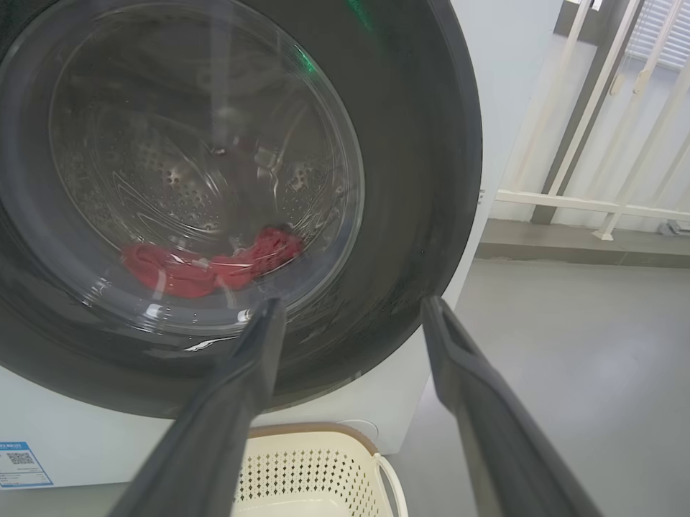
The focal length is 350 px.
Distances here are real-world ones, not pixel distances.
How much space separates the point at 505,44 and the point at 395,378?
399 mm

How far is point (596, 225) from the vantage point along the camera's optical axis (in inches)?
59.58

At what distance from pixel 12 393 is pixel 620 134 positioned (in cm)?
180.4

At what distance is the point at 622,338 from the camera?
3.213 ft

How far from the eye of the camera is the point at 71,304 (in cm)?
32.6

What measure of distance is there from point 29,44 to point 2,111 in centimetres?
5.7

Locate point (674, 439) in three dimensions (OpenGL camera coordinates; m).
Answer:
(0.695, -0.384, -0.697)

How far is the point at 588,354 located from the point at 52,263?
1.112 meters

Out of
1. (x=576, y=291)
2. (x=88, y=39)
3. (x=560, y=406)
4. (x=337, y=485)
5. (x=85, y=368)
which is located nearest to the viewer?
(x=88, y=39)

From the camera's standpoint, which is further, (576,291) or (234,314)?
(576,291)

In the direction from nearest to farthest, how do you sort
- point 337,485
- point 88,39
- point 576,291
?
point 88,39, point 337,485, point 576,291

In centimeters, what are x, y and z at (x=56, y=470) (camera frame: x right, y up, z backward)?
(-37.4, -27.6, -44.5)

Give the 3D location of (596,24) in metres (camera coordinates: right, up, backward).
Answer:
(0.847, 0.792, -1.102)

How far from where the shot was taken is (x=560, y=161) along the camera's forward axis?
52.47 inches

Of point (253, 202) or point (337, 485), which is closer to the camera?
point (253, 202)

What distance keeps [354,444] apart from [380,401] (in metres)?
0.065

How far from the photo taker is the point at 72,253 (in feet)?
1.095

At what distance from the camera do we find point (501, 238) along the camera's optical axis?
1.328 meters

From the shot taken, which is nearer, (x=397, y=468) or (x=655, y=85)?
(x=397, y=468)

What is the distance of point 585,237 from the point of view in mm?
1439

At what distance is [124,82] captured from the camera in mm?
286

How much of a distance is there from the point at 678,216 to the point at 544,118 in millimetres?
898

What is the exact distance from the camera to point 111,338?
344 millimetres
